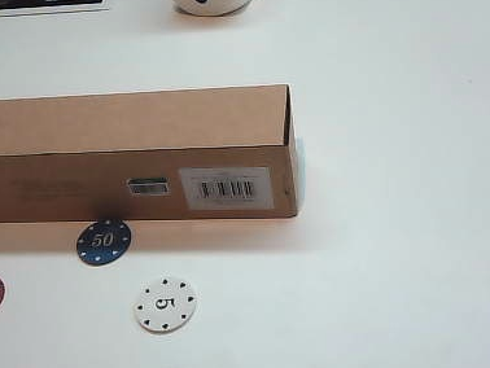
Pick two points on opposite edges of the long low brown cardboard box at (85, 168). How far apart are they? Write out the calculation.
Physical size ≈ 8.9 cm
Opposite edges: (82, 97), (88, 220)
Size in pixels = √((88 - 82)² + (220 - 97)²) = 123 px
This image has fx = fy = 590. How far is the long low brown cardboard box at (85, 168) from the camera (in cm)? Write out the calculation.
Depth = focal length × physical size / size in pixels = 590 × 8.9 / 123 = 42.7 cm
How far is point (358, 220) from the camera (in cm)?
39.5
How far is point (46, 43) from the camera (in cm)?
63.2
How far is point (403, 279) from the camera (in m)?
0.357
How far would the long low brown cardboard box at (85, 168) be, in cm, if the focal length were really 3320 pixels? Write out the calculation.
Depth = focal length × physical size / size in pixels = 3320 × 8.9 / 123 = 240.2 cm
